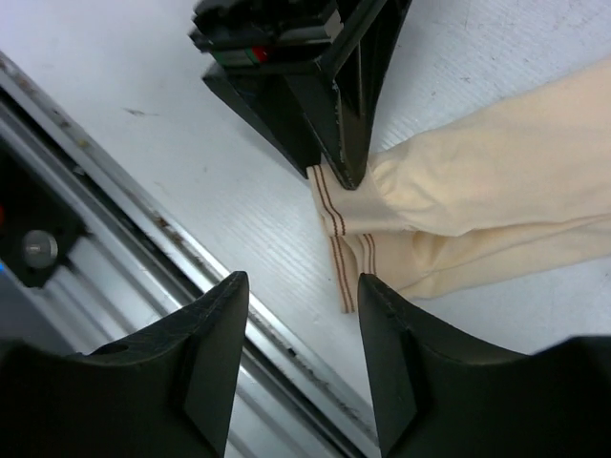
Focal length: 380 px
Question: Tell me the distance between the spot at pixel [594, 197] and the spot at pixel [502, 27]. Use centimetres.
Answer: 11.2 cm

Question: Report the depth value at the spot at pixel [561, 154]. Use centimetres.
Answer: 21.2 cm

Question: Work out how far the spot at pixel [595, 206] is from the camera's viewpoint. Use centimetres.
Answer: 20.8 cm

Question: Depth of the spot at pixel [541, 196] from the viewer? Use centimetres.
Answer: 21.4 cm

Question: Is the spot at pixel [335, 308] in excess of 50 cm from the lens? Write 1 for yes and 0 for no.
Answer: 0

Question: So how far is the spot at pixel [541, 196] from the spot at pixel [455, 281]? Use centimetres.
Answer: 6.9 cm

Question: The spot at pixel [594, 197] is how far from the camera? Use centimetres.
Answer: 20.8 cm

Question: Estimate depth: the spot at pixel [502, 27]. Use centimetres.
Answer: 21.9 cm

